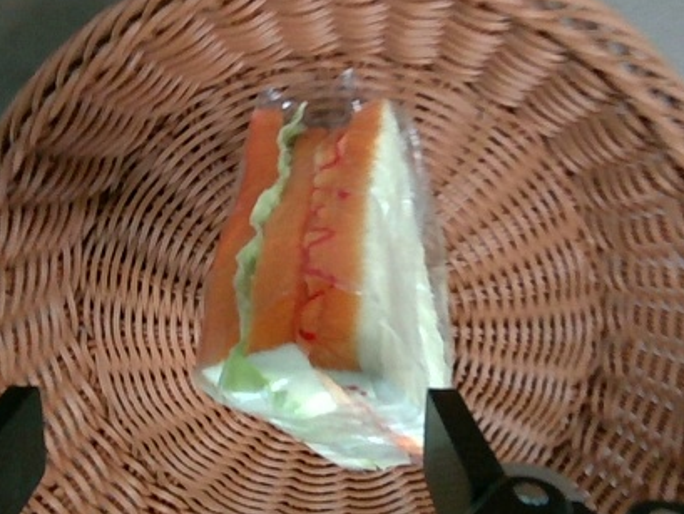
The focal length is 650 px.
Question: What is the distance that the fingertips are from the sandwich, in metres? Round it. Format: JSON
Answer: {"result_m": 0.04}

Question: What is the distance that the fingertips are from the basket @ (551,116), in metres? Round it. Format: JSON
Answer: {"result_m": 0.16}

